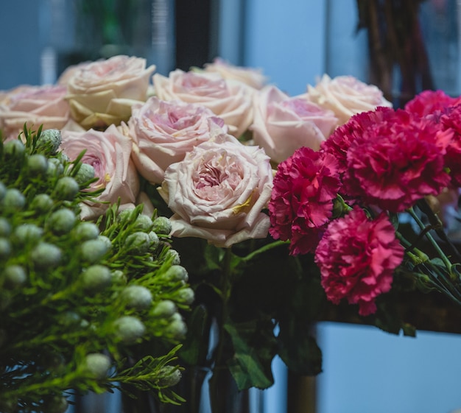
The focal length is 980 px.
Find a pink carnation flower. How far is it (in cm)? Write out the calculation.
Location: (303, 199)
Edge pixels: (291, 254), (314, 151)
Size in pixels = √((314 - 291)² + (254 - 151)²) = 106 px
True size ≈ 7.0 cm
Depth = focal length · true size / size in pixels = 980 · 7.0 / 106 = 64.7 cm
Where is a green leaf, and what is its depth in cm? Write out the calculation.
Location: (252, 354)
Edge pixels: (250, 322), (254, 386)
Size in pixels = √((254 - 250)² + (386 - 322)²) = 64 px
True size ≈ 5.0 cm
Depth = focal length · true size / size in pixels = 980 · 5.0 / 64 = 76.6 cm
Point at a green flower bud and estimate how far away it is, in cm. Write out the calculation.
Location: (137, 297)
Edge pixels: (121, 292), (151, 302)
Size in pixels = √((151 - 121)² + (302 - 292)²) = 32 px
True size ≈ 1.7 cm
Depth = focal length · true size / size in pixels = 980 · 1.7 / 32 = 52.1 cm
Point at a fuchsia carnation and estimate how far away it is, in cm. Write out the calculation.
Location: (395, 160)
Edge pixels: (343, 184), (452, 133)
Size in pixels = √((452 - 343)² + (184 - 133)²) = 120 px
True size ≈ 7.4 cm
Depth = focal length · true size / size in pixels = 980 · 7.4 / 120 = 60.4 cm
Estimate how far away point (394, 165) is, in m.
0.600
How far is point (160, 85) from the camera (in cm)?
79.0
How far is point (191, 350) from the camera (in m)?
0.741
